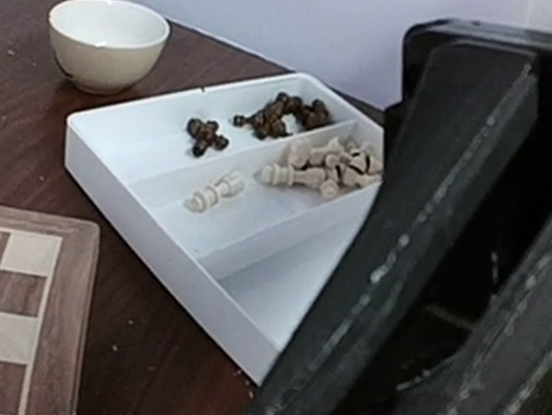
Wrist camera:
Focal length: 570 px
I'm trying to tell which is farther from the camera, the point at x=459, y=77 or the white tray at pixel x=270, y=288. Farther: the white tray at pixel x=270, y=288
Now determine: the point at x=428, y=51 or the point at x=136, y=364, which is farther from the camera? That would be the point at x=136, y=364.
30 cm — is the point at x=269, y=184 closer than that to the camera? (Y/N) N
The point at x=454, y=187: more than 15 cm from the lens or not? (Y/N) N
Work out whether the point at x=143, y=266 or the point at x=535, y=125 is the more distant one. The point at x=143, y=266 is farther.
